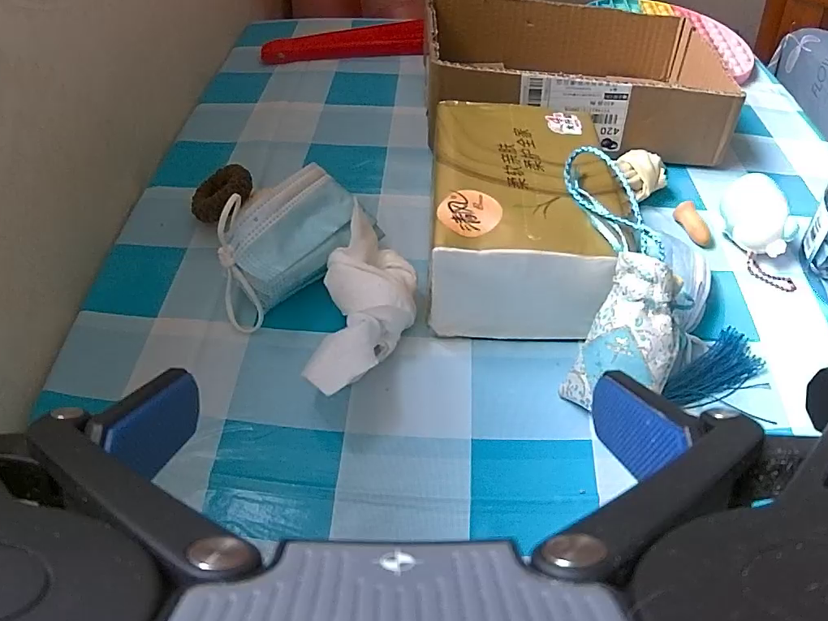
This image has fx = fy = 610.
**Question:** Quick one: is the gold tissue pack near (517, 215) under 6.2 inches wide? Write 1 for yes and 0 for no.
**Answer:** 1

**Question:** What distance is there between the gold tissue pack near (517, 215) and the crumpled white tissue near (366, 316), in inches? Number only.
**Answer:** 3.3

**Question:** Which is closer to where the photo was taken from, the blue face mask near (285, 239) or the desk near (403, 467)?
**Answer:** desk

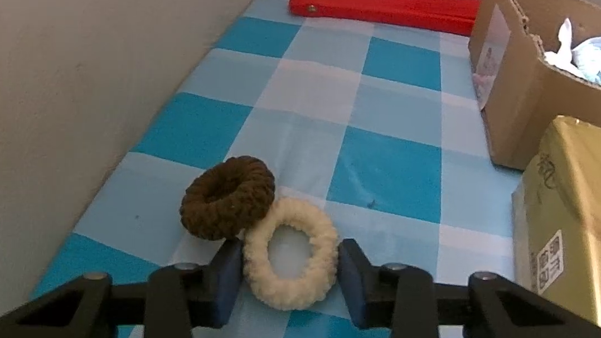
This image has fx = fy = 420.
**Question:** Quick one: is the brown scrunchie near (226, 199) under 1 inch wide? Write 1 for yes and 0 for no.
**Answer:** 0

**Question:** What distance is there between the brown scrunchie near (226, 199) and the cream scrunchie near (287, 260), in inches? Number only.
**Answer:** 1.3

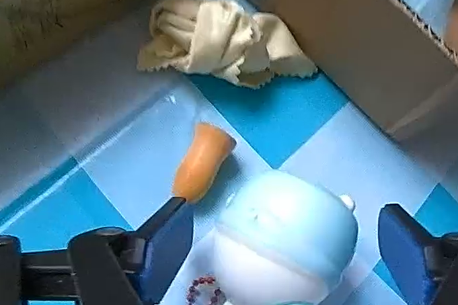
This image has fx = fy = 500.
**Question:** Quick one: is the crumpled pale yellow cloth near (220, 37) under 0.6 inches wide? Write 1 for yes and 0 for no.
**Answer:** 0

